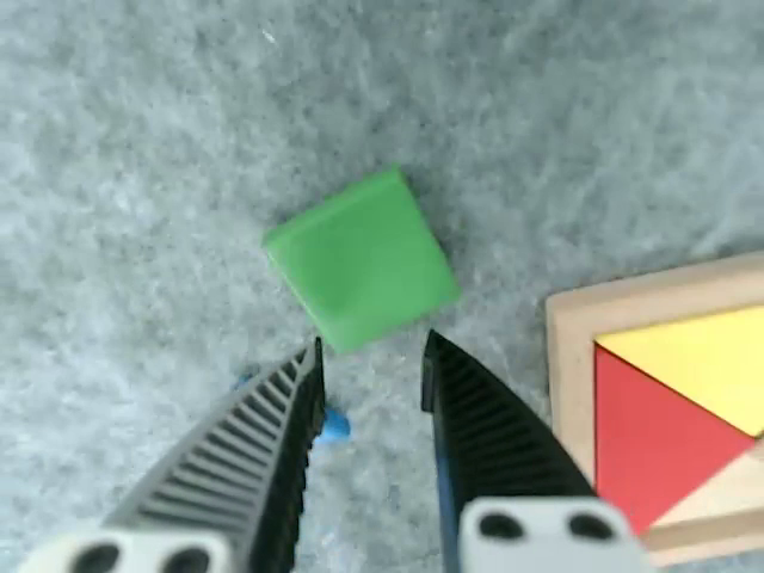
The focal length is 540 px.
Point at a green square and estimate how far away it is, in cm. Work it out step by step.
Location: (361, 257)
Endpoints: (297, 299), (429, 228)
Size in pixels = √((429 − 297)² + (299 − 228)²) = 150 px
Actual size ≈ 3.8 cm
Distance from the camera = focal length × actual size ÷ size in pixels = 540 × 3.8 ÷ 150 = 13.7 cm
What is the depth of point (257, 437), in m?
0.093
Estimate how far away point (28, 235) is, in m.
0.143
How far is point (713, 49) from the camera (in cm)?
11.9
